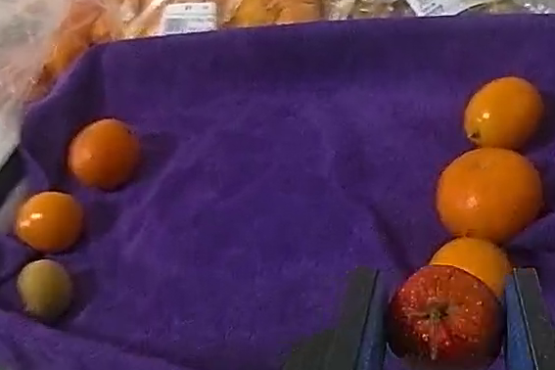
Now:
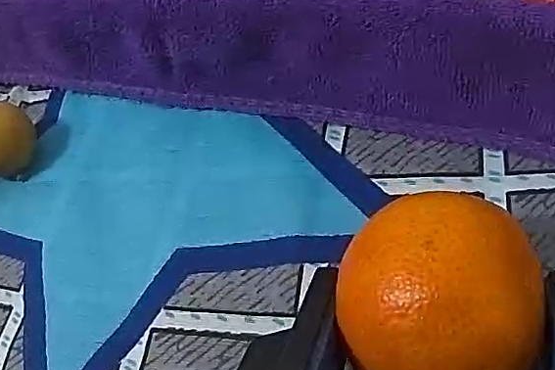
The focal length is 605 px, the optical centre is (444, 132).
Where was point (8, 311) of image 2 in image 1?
out of view
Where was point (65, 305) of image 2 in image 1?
out of view
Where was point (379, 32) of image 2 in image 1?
out of view
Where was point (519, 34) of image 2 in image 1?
out of view
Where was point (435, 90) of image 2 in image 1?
out of view
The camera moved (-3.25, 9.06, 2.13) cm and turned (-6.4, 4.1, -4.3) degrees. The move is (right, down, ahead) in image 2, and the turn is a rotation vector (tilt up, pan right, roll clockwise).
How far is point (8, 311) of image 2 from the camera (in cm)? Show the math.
In image 1: out of view, so can't triangulate
Estimated depth ~ 12.7 cm
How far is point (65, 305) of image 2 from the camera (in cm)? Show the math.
In image 1: out of view, so can't triangulate
Estimated depth ~ 12.8 cm
